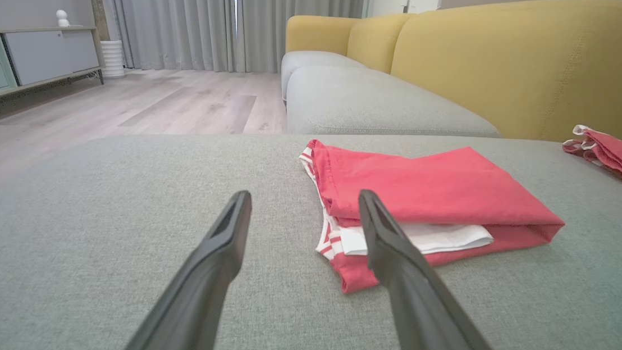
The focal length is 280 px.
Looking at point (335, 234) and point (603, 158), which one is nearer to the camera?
point (335, 234)

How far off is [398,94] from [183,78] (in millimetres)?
2690

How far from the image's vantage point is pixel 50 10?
7.034 feet

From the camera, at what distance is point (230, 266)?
7.8 centimetres

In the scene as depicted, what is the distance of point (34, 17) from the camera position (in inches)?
78.56

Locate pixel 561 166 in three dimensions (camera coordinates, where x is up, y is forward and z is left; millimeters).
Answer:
(14, 415, -381)

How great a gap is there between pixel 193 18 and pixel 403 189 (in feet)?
12.495

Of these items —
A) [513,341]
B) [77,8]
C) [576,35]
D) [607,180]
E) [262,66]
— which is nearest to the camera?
[513,341]

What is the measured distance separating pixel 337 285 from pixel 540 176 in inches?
13.57

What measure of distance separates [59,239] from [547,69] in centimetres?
96.4

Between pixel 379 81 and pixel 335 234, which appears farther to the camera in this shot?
pixel 379 81

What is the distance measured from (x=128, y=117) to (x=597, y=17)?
82.48 inches

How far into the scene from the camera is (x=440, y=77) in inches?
44.01

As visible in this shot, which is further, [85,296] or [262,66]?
[262,66]

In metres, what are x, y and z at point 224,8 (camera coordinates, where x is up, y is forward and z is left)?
(1.976, 3.195, 1.023)

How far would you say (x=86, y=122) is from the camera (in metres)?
1.557

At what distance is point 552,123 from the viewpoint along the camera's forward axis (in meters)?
0.683

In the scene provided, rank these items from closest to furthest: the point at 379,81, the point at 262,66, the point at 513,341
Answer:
the point at 513,341
the point at 379,81
the point at 262,66

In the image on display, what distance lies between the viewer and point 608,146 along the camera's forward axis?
404 mm

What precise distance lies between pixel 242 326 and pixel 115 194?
0.210 metres

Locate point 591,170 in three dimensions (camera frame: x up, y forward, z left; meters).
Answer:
(0.007, 0.413, -0.431)

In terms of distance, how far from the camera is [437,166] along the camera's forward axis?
302mm

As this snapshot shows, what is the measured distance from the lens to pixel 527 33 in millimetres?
723
